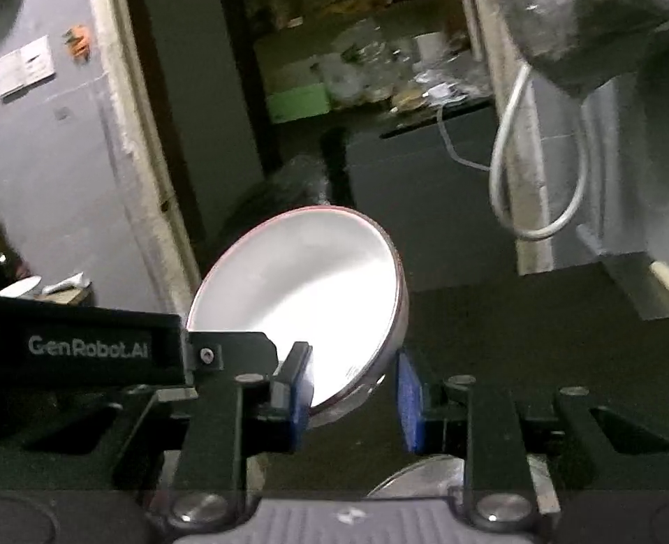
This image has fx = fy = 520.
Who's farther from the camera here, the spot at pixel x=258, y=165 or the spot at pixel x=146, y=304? spot at pixel x=258, y=165
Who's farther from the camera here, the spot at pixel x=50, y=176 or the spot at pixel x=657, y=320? spot at pixel x=50, y=176
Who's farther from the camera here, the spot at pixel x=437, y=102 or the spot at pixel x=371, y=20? spot at pixel x=371, y=20
